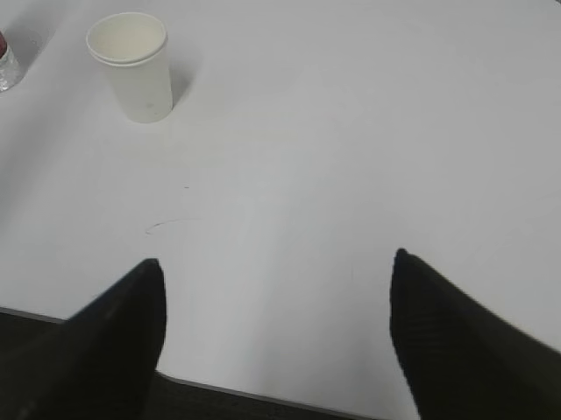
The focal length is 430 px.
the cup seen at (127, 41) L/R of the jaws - left
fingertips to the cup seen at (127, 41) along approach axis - 36.3 centimeters
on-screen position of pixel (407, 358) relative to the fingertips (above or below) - below
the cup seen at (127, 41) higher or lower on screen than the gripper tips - higher
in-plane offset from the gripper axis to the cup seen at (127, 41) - 14.4 centimeters left, 3.3 centimeters up
